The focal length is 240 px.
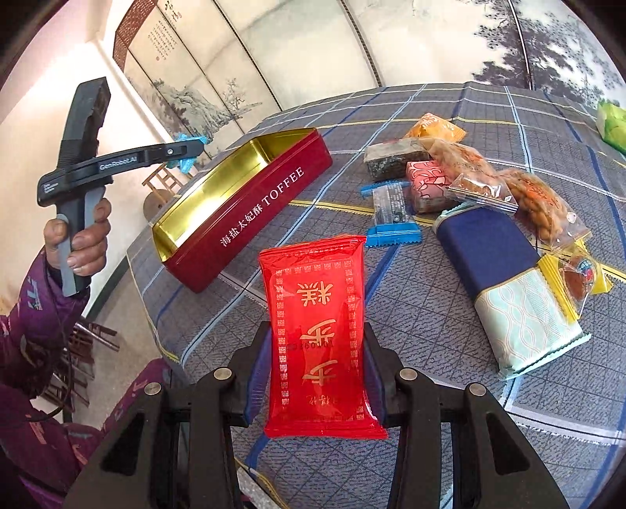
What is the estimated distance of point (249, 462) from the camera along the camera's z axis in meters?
0.106

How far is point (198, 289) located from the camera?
22.9 cm

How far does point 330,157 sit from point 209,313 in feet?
0.756

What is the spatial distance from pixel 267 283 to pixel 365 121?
1.181 feet

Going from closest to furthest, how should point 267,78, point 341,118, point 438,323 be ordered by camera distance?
1. point 438,323
2. point 341,118
3. point 267,78

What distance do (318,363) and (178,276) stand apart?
17.8cm

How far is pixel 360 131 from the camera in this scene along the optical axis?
330 millimetres

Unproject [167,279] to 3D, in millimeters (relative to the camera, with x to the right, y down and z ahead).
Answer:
(-203, 19, 289)

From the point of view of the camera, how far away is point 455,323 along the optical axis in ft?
0.376

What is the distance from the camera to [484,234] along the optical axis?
0.397 feet

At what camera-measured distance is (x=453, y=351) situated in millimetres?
106

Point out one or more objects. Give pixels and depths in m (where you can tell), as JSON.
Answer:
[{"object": "green pack", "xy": [612, 123]}, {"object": "blue-ended bar", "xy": [391, 212], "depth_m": 0.165}, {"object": "orange packet", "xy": [434, 127], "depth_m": 0.200}, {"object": "red sachet", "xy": [317, 333], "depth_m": 0.108}, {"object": "purple sleeve", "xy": [35, 313]}, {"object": "navy-and-white packet", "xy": [505, 282], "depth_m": 0.099}]

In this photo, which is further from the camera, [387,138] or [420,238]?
[387,138]

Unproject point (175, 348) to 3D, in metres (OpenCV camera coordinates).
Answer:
(-0.135, 0.080, 0.196)

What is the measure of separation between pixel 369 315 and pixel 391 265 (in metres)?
0.039

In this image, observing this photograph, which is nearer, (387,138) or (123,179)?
(387,138)

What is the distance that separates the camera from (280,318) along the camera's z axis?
0.374 ft

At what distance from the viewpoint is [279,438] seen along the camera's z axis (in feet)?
0.367
